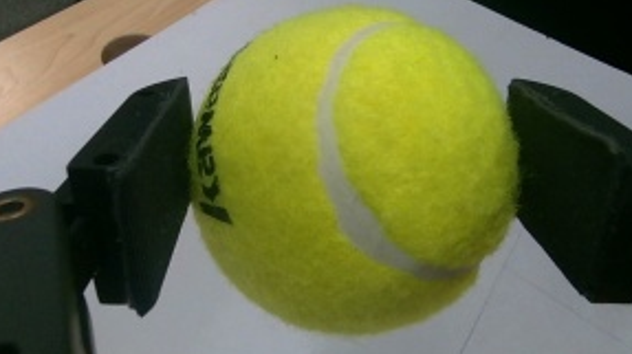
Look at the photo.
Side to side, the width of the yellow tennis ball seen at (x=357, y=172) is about 0.07 metres.
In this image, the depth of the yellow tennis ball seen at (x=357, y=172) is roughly 0.08 metres.
